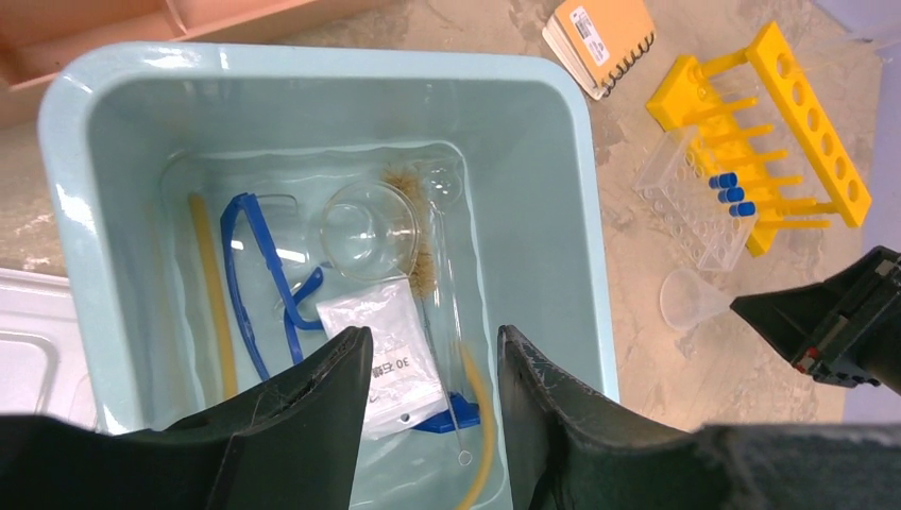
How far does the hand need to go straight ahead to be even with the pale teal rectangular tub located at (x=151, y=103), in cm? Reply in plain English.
The gripper's remaining advance to be level with the pale teal rectangular tub located at (x=151, y=103) is 6.8 centimetres.
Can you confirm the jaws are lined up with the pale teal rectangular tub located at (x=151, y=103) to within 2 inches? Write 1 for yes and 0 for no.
0
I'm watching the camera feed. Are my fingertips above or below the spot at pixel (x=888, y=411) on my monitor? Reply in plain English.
The fingertips appear above the spot at pixel (x=888, y=411) in the picture.
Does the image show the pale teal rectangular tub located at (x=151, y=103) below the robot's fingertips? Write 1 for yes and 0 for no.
0.
